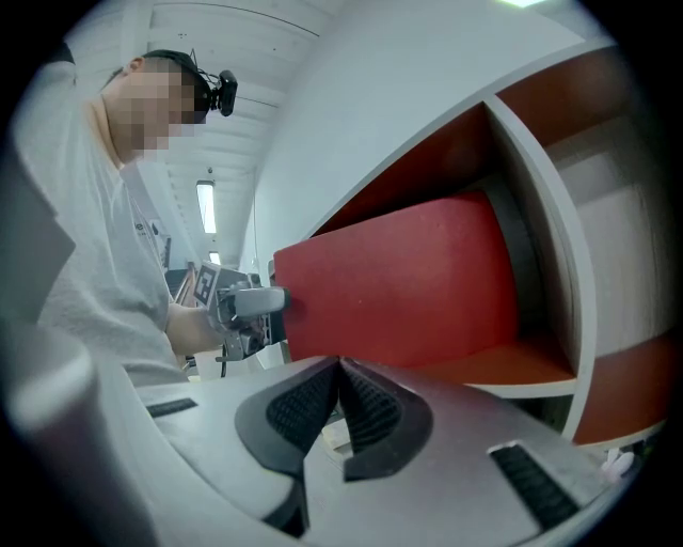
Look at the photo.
Work out how far the red cover at (406, 287) is from the camera's viewpoint. [cm] Roughly 15.0 centimeters.
Which is closer: the point at (376, 185), the point at (255, 172)? Should be the point at (376, 185).
What is the depth value of the point at (207, 293) (cm)? Estimated at 19.2 centimeters.
